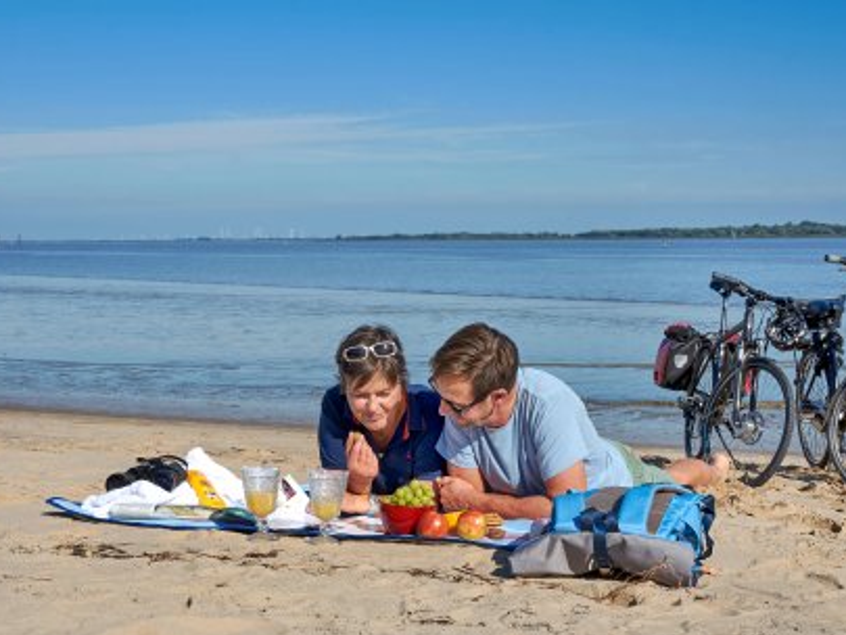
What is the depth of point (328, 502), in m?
5.863
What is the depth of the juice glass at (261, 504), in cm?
597.9
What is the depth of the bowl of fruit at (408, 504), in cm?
602.0
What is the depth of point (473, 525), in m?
5.936
